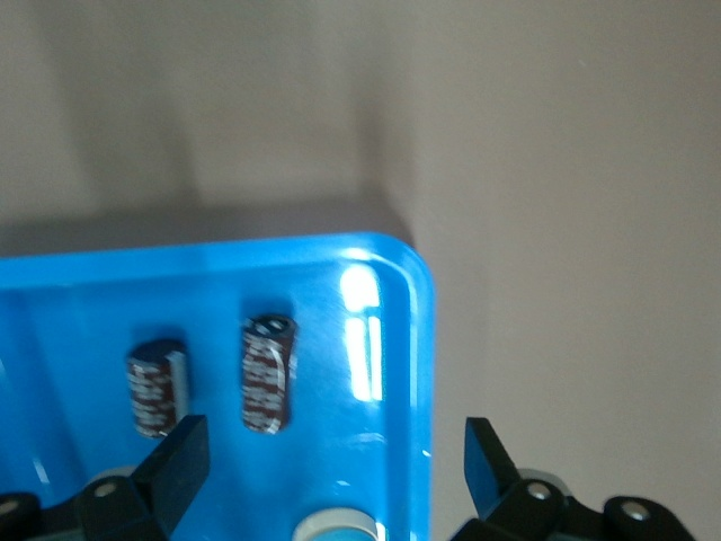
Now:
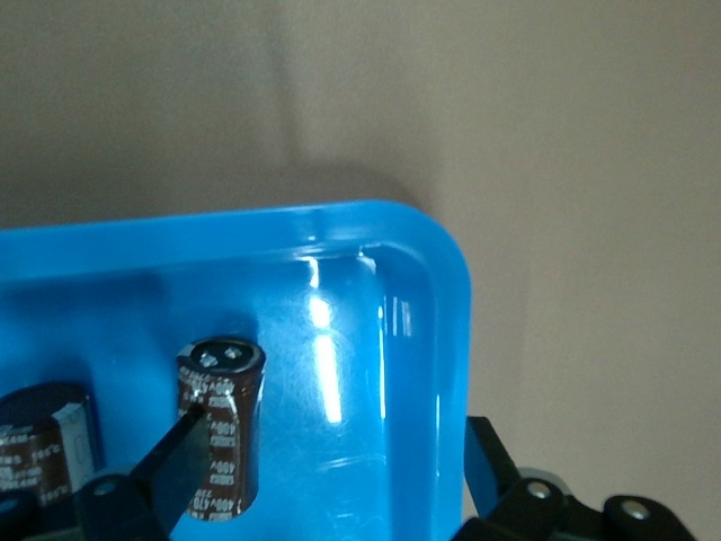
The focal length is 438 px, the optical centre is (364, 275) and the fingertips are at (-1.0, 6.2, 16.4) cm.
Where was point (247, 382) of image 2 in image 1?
[287, 344]
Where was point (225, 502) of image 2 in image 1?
[273, 420]
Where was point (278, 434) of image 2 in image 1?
[306, 383]
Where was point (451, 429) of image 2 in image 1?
[424, 411]
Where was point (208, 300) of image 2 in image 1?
[261, 290]
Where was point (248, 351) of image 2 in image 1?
[287, 324]
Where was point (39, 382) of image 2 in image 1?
[155, 338]
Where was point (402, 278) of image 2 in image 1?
[392, 283]
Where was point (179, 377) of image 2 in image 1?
[244, 338]
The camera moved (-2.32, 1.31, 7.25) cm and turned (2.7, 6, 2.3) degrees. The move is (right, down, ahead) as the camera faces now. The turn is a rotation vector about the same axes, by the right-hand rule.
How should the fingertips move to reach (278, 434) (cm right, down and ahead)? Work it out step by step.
Match in image 1: (306, 383)
Lens distortion: small
Without the rotation = (306, 383) rotated by (-2.7, -6, -2.3) degrees = (262, 411)
Disparity in y = 411 - 434 = -23 px
Pixels from centre = 411 - 275 = 136 px
Depth = (focal length * move down - pixels from centre * move ahead) / disparity = (438 * 1.31 - 136 * 7.25) / (-23) = (573.78 - 986) / (-23) = -412.22 / (-23) = 17.9 cm
Right of the camera = (x - centre x) * depth / focal length = (278 - 364) * 17.9 / 438 = -3.5 cm
Down from the camera = (y - centre y) * depth / focal length = (434 - 275) * 17.9 / 438 = 6.5 cm
From the fingertips = (right, down, depth) - fingertips = (-3.5, 6.5, 17.9) - (-1.0, 6.2, 16.4) = (-2.5, 0.3, 1.5) cm
If I closed now, would that point be between the fingertips? maybe
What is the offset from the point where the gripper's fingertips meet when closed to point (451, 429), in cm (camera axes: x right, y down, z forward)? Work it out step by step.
Match in image 1: (424, 411)
Lens distortion: small
Without the rotation = (424, 411) rotated by (-2.7, -6, -2.3) degrees = (384, 431)
Disparity in x = 384 - 451 = -67 px
Pixels from centre = 384 - 364 = 20 px
Depth = (focal length * move right - pixels from centre * move ahead) / disparity = (438 * (-2.32) - 20 * 7.25) / (-67) = (-1016.16 - 145) / (-67) = -1161.16 / (-67) = 17.3 cm
Right of the camera = (x - centre x) * depth / focal length = (451 - 364) * 17.3 / 438 = 3.4 cm
Down from the camera = (y - centre y) * depth / focal length = (429 - 275) * 17.3 / 438 = 6.1 cm
From the fingertips = (right, down, depth) - fingertips = (3.4, 6.1, 17.3) - (-1.0, 6.2, 16.4) = (4.4, -0.1, 0.9) cm
If I closed now, would that point be between the fingertips? maybe
